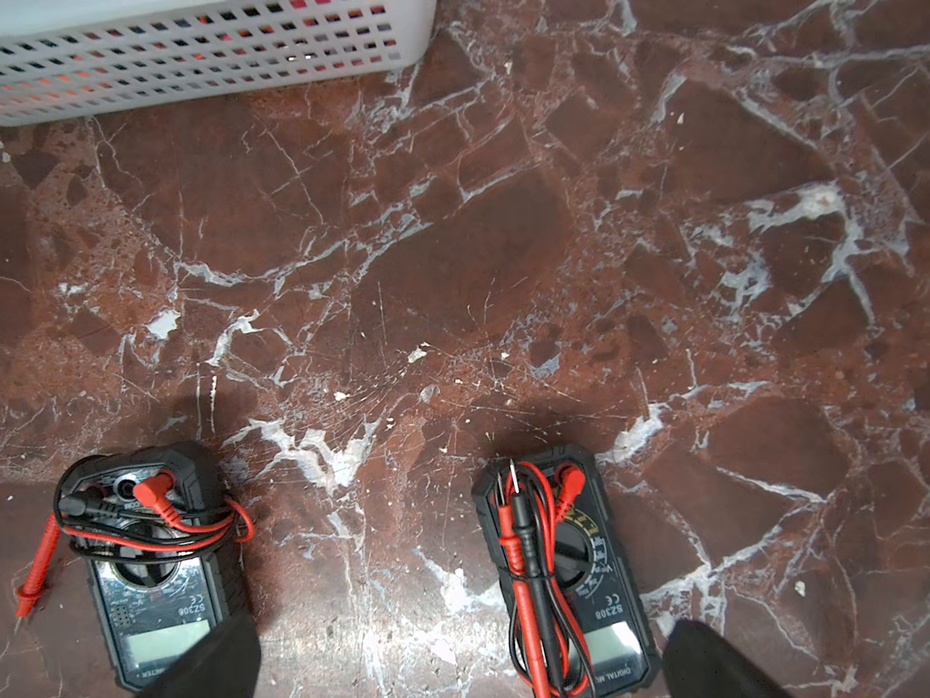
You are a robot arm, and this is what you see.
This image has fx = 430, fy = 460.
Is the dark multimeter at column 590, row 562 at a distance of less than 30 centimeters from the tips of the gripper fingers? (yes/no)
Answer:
Yes
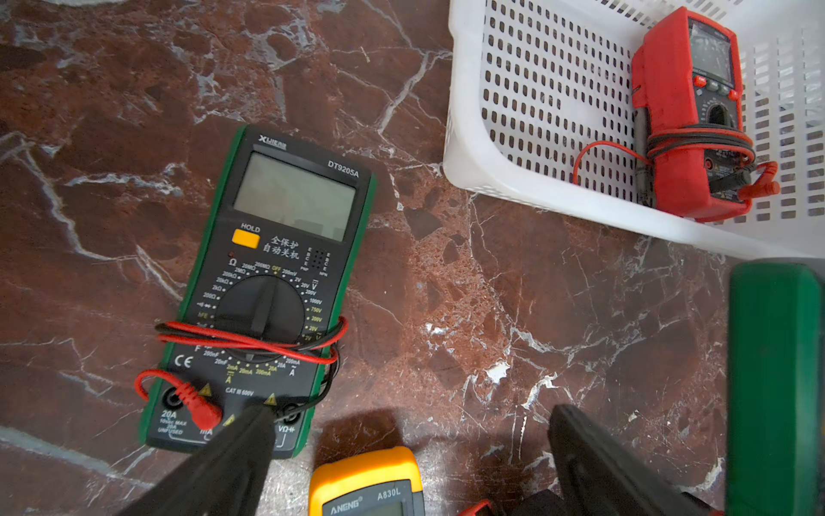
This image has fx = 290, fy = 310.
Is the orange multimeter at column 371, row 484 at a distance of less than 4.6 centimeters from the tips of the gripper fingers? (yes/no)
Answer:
No
